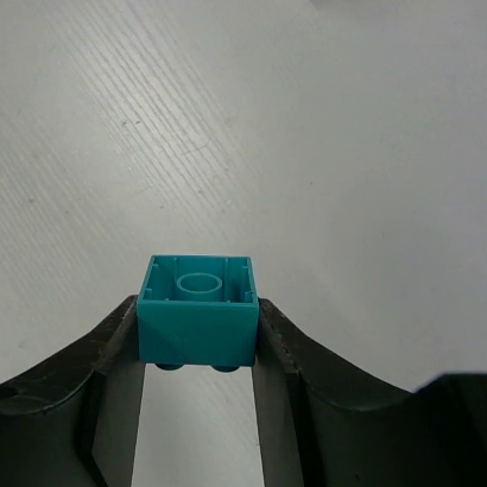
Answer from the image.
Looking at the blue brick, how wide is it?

0.03 m.

